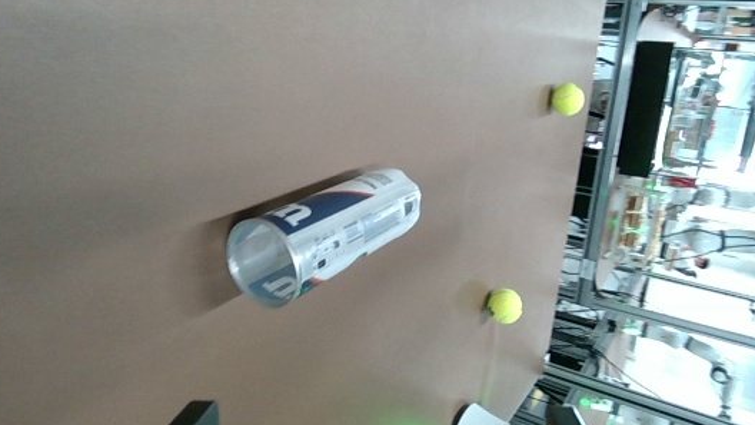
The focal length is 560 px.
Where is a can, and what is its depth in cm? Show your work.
Pixel: (326, 238)
Edge pixels: (310, 195), (339, 271)
Size in the image = sqrt((339 - 310)^2 + (271 - 195)^2) = 81 px
Actual size: about 7.0 cm
Distance from the camera = focal length * actual size / size in the image = 560 * 7.0 / 81 = 48.4 cm
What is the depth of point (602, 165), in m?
2.064
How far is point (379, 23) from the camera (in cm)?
57.7
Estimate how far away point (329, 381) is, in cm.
63.5
